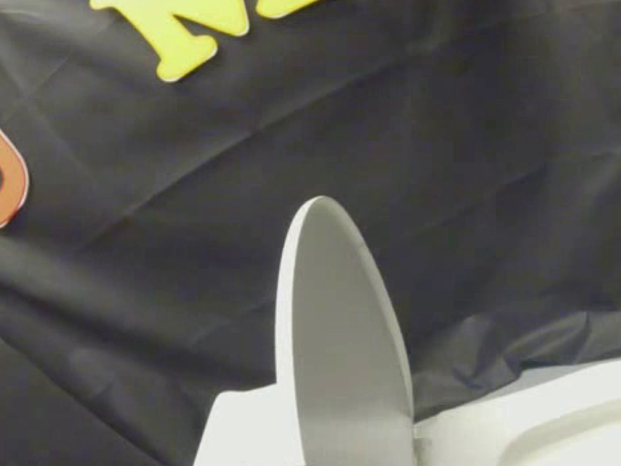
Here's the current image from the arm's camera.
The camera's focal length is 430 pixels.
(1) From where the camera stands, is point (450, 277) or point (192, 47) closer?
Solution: Point (192, 47)
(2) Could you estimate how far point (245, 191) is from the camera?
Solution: 80.2 cm
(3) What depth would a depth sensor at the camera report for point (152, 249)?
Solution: 85.5 cm
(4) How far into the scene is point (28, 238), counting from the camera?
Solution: 84.0 cm
